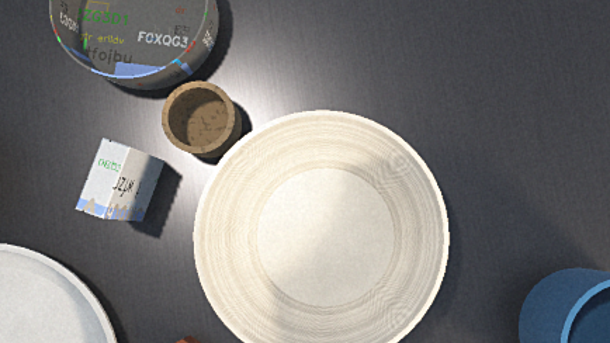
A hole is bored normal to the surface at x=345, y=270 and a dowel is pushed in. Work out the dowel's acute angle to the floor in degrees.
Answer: 90
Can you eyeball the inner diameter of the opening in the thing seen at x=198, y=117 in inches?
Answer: 1.3
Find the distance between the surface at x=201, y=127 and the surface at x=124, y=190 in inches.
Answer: 2.7
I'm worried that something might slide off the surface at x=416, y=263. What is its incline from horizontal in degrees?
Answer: 62
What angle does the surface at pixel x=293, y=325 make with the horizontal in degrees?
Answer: 61
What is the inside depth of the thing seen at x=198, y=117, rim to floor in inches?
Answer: 1.0
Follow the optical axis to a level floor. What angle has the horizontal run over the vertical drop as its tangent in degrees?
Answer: 7
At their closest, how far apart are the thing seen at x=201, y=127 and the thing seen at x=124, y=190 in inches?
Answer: 0.5
